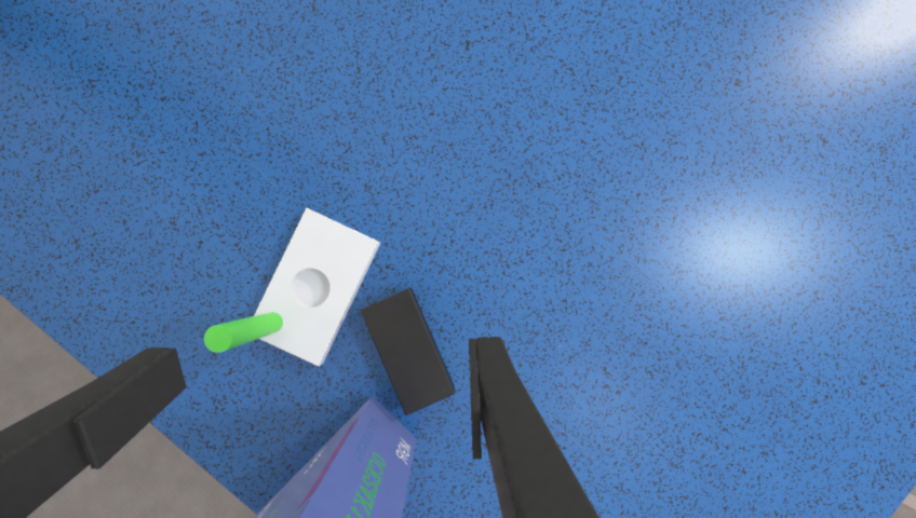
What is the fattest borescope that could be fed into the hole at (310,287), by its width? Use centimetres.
2.8
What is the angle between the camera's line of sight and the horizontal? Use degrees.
88
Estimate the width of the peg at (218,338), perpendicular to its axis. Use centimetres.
1.5
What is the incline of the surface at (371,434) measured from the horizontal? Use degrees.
90
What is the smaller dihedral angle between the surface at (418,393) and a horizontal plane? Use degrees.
0
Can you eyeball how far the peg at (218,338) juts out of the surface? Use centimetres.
6.9
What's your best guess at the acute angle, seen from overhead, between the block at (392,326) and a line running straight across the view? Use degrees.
66
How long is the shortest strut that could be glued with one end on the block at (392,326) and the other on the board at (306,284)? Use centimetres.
1.0
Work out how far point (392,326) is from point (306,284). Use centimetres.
7.3
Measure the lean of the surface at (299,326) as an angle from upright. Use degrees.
90
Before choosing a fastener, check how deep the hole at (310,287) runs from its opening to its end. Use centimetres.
0.9
